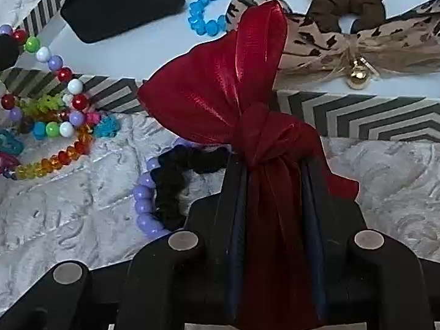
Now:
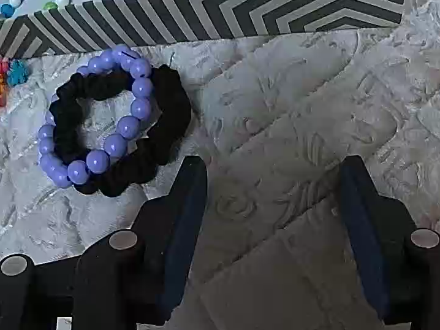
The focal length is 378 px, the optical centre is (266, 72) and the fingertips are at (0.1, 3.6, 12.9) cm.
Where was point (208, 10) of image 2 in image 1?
[315, 113]
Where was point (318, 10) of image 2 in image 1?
[407, 127]
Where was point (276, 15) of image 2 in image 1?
[371, 126]
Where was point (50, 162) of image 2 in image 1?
[149, 224]
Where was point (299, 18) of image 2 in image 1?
[389, 131]
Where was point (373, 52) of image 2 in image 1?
out of view
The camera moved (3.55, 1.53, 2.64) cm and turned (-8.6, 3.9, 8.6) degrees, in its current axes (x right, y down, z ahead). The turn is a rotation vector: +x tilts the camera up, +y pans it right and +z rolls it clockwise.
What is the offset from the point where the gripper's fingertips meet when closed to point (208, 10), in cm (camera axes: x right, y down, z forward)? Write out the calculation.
In image 1: (315, 113)
Lens distortion: small
Without the rotation = (315, 113) rotated by (8.6, -3.9, -8.6) degrees = (290, 50)
Shift in x = 290 - 208 = 82 px
Pixels from centre = 290 - 266 = 24 px
Depth = (focal length × move right - pixels from centre × move ahead) / shift = (378 × 3.55 - 24 × 2.64) / 82 = (1341.9 - 63.36) / 82 = 1278.54 / 82 = 15.6 cm
Right of the camera = (x - centre x) × depth / focal length = (208 - 266) × 15.6 / 378 = -2.4 cm
Down from the camera = (y - centre y) × depth / focal length = (10 - 72) × 15.6 / 378 = -2.6 cm
From the fingertips = (right, down, depth) - fingertips = (-2.4, -2.6, 15.6) - (0.1, 3.6, 12.9) = (-2.5, -6.2, 2.7) cm
Between the fingers? no
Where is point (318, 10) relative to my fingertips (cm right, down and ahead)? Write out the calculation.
In image 1: (407, 127)
Lens distortion: too large to triangulate
Depth by eye ≈ 14.8 cm
Right of the camera = (x - centre x) × depth / focal length = (318 - 266) × 14.8 / 378 = 2.0 cm
Down from the camera = (y - centre y) × depth / focal length = (10 - 72) × 14.8 / 378 = -2.4 cm
From the fingertips = (right, down, depth) - fingertips = (2.0, -2.4, 14.8) - (0.1, 3.6, 12.9) = (1.9, -6.0, 1.9) cm
Between the fingers? no
